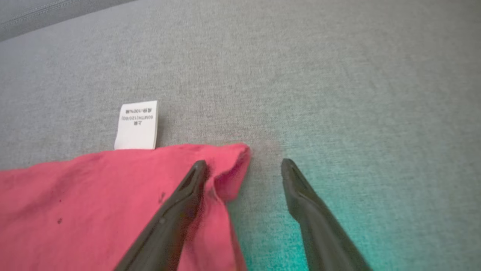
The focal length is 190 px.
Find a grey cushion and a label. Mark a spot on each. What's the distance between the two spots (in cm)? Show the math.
Grey cushion: pixel (335, 82), depth ~ 12.7 cm
Label: pixel (137, 117), depth ~ 11.9 cm
Offset across the image ~ 13.4 cm
Depth offset = 12.7 - 11.9 = 0.8 cm
Distance = sqrt(offset across the image**2 + depth offset**2) = sqrt(13.4**2 + 0.8**2) = 13.4 cm
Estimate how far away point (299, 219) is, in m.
0.080
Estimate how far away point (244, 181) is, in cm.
10.7
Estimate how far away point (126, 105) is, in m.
0.121
